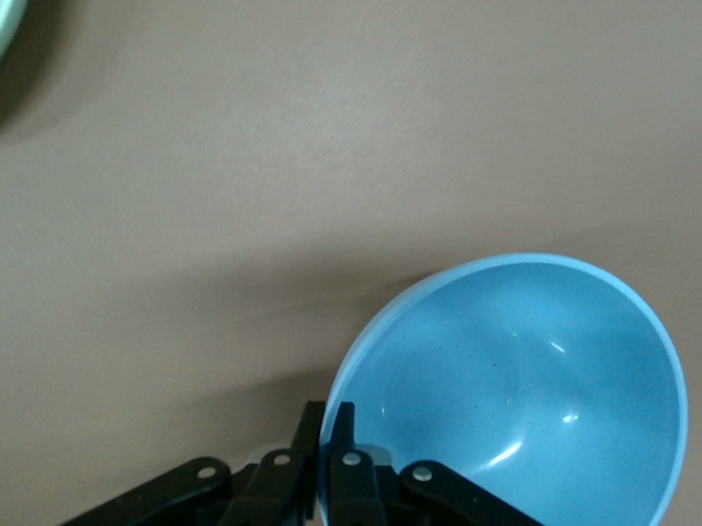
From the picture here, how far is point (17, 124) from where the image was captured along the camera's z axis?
186mm

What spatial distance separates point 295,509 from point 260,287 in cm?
11.2

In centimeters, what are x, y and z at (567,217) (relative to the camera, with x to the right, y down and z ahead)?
(10.2, -2.4, 20.3)

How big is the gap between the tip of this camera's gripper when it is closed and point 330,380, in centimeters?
4.6

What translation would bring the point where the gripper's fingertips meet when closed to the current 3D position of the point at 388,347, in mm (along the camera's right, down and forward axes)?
(25, -27, 22)

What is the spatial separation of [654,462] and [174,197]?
227 millimetres

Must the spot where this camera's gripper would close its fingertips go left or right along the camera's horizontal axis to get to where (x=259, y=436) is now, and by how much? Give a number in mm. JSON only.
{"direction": "left", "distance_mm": 37}

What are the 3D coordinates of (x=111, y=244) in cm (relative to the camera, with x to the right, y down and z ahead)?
(-11.2, -1.1, 19.5)

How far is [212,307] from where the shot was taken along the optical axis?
201mm

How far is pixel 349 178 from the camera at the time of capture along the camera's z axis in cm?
19.6

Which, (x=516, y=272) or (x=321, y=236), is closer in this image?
(x=516, y=272)

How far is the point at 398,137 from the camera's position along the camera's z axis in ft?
0.638

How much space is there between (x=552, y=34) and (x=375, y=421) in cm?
19.2

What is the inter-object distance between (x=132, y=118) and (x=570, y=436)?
24.2cm

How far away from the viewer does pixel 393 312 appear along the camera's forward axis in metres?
0.152

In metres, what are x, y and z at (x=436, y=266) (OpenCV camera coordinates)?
(0.039, 0.000, 0.204)

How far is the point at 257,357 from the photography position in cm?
20.6

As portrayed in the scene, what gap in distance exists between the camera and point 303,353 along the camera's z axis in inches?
8.14

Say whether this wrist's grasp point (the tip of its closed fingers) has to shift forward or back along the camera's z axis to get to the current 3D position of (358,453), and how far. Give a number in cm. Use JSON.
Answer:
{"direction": "back", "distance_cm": 4.3}

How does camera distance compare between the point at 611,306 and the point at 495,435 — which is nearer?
the point at 611,306

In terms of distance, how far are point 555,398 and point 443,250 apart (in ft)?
0.275

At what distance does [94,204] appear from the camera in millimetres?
192

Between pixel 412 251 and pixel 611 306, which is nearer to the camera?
pixel 611 306

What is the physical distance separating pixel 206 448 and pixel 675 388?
205 mm

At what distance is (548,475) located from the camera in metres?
0.191
